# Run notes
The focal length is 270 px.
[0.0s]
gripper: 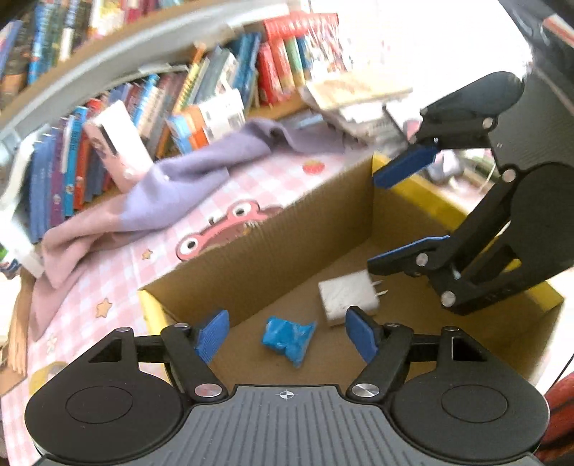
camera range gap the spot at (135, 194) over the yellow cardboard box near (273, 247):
0.132 m
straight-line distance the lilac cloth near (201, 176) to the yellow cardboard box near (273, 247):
0.261 m
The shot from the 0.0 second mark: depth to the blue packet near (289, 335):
0.240 m
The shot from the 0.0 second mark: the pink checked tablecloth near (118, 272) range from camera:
0.362 m
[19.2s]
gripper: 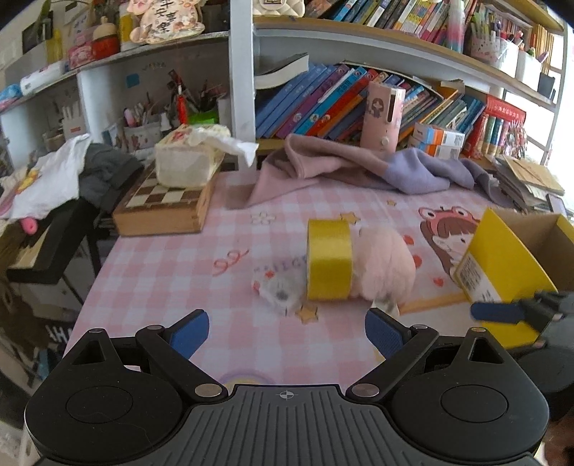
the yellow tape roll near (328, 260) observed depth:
0.257 m
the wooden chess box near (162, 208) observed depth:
0.358 m
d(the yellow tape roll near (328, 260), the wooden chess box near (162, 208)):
0.253 m
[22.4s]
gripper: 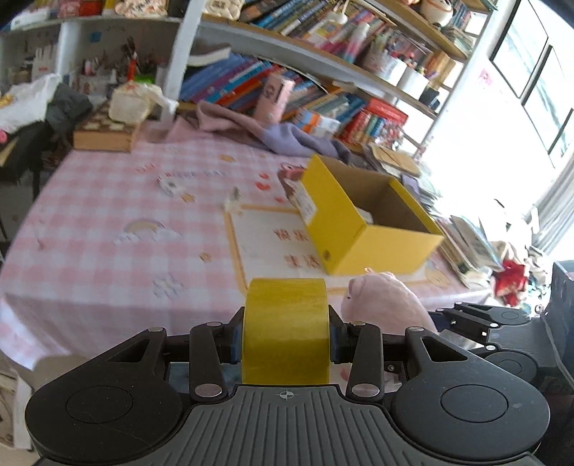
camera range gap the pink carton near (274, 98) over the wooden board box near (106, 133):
0.259 m
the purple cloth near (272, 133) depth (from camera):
0.679 m
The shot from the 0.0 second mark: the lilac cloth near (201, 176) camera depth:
0.426 m
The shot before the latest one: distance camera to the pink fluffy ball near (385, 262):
0.255 m
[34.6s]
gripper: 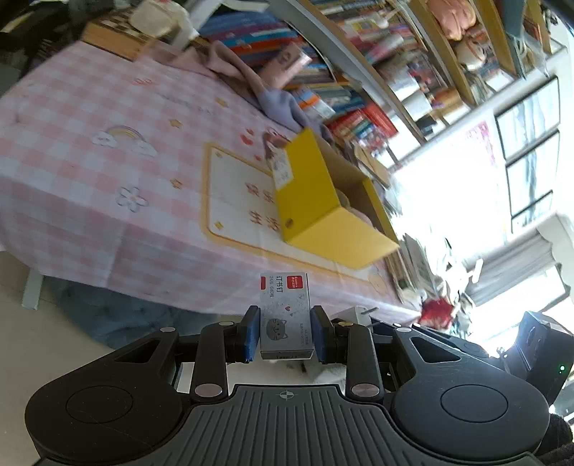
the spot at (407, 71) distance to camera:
0.685 m
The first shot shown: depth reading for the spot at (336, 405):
0.055 m
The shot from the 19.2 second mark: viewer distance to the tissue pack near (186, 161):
0.364 m
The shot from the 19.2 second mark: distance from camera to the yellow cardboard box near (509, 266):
0.226 m
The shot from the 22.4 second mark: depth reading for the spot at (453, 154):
1.405 m
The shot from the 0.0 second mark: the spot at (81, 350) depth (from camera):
0.280 m
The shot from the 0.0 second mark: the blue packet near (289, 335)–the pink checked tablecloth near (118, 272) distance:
0.298 m
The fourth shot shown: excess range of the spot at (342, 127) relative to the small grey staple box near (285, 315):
0.835 m
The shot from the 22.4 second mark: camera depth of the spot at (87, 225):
0.323 m
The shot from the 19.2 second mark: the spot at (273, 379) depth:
0.230 m
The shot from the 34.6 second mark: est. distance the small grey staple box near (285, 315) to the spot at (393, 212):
0.952 m
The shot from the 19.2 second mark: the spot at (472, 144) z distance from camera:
0.611 m
